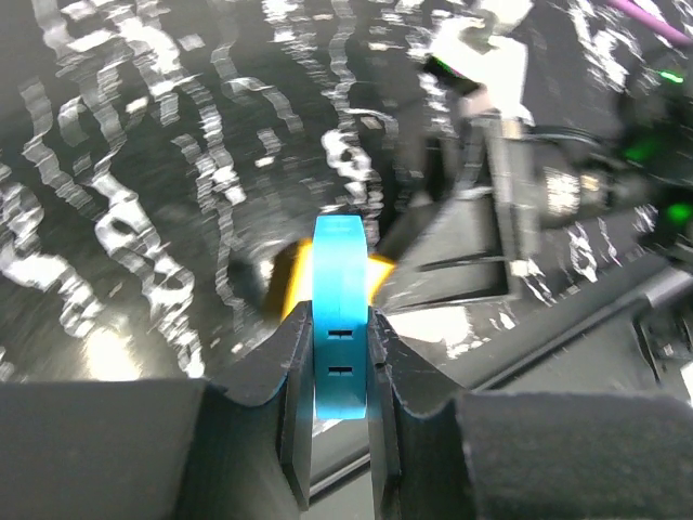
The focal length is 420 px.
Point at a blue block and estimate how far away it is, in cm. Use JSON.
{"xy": [340, 248], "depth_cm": 12.4}
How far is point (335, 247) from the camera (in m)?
0.125
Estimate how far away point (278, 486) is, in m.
0.065
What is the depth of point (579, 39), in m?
0.413
